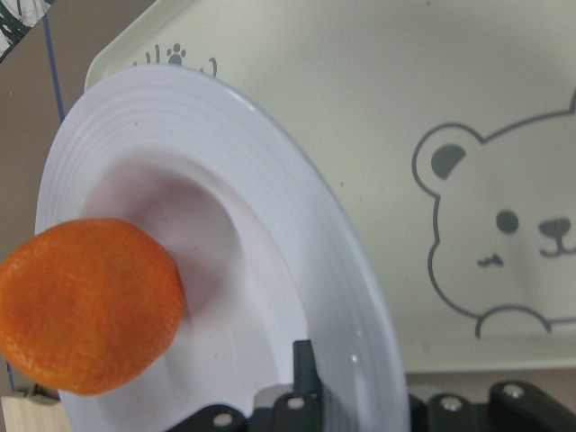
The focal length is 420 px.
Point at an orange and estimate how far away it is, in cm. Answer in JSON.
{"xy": [93, 294], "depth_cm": 14.3}
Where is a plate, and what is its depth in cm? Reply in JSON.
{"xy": [163, 150], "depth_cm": 14.9}
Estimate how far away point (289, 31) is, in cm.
24.8
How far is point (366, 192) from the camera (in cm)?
22.6
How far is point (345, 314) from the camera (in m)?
0.12
